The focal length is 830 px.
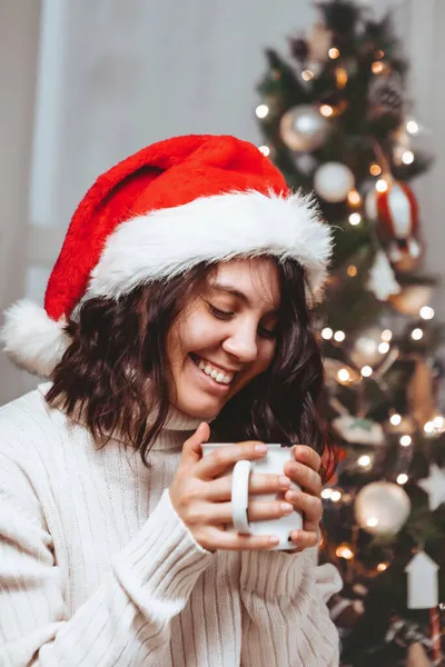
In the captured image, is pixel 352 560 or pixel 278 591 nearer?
pixel 278 591

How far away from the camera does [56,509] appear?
3.34 feet

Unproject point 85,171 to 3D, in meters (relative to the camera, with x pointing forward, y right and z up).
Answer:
(2.27, -0.38, 0.45)

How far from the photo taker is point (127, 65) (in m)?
2.37

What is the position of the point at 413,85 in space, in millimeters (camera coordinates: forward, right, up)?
(2662, 615, 801)

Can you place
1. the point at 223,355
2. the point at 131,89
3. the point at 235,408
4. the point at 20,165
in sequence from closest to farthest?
the point at 223,355, the point at 235,408, the point at 20,165, the point at 131,89

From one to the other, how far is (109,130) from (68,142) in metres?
0.14

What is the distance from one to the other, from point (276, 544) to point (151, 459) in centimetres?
33

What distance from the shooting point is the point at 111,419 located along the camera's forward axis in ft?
3.51

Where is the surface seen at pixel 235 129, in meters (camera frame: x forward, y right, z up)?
(2.50, 0.04, 0.62)

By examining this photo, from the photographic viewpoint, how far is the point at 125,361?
1.08 meters

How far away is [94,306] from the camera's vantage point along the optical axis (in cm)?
110

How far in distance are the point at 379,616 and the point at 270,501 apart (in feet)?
5.10

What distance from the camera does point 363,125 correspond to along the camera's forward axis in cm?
228

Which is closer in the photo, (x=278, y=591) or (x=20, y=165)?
(x=278, y=591)

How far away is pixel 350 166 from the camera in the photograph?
89.4 inches

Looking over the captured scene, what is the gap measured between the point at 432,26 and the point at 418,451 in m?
1.39

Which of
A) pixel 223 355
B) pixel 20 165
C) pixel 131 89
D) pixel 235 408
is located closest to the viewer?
pixel 223 355

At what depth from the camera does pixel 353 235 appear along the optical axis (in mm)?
2184

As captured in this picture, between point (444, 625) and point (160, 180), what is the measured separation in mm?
1628

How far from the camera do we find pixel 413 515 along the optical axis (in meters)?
2.21

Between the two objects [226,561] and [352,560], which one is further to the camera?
[352,560]

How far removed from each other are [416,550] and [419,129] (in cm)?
116
